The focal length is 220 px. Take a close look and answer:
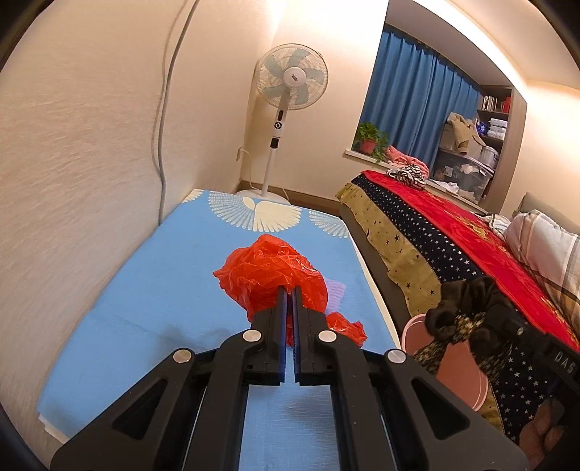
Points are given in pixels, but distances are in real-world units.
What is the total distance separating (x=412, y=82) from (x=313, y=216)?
2419mm

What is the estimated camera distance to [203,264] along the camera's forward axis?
0.37 m

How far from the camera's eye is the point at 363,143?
5.904 feet

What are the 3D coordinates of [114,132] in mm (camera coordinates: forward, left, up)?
(204, 235, 140)

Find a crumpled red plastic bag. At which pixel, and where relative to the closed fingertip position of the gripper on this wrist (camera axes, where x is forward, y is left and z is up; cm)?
(268, 275), offset (-0.3, 1.2, 1.2)

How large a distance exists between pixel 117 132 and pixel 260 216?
0.42m

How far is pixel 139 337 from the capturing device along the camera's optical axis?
210 mm

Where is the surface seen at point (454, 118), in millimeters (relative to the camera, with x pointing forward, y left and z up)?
(1780, -1888, 1360)

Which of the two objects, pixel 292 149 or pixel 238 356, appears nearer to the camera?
pixel 238 356

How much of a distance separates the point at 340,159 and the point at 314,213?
1156 mm

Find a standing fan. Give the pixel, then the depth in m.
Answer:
(286, 109), 1.240 m

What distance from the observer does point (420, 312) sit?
531 mm

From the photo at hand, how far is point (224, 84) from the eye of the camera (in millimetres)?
602

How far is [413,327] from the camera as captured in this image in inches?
15.08

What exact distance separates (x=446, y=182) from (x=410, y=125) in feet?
2.46

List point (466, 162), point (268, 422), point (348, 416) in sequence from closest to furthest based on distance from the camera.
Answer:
1. point (348, 416)
2. point (268, 422)
3. point (466, 162)

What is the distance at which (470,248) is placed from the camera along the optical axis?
45.3cm

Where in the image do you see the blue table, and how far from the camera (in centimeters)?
(145, 312), 24.5 centimeters

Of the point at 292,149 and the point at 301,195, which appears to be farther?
the point at 301,195

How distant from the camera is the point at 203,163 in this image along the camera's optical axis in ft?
2.22
